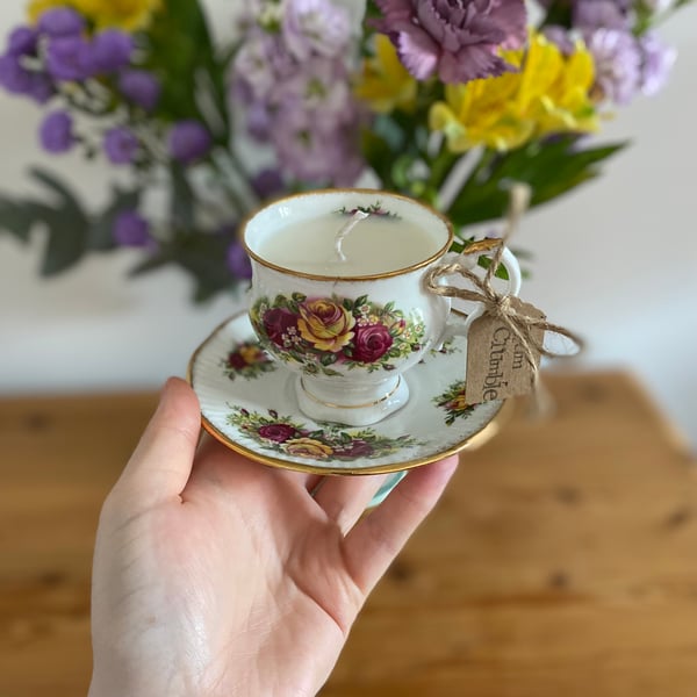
(1) Figure out the length of the gift tag near [501, 356].
Solution: 3.9cm.
(2) how long the white saucer near [323, 445] is?
Solution: 10.7cm.
(3) Set the gripper width for the teacup near [349, 296]: how wide is it?
Solution: 8.2cm.
(4) How far is the teacup pedestal foot from where the picture was taken?
Solution: 44.0cm.
(5) Would the gift tag near [501, 356] go between two walls 1cm apart? (Y/N)
Solution: N.
(6) How long is the teacup pedestal foot from one end to the other?
Solution: 4.1cm.
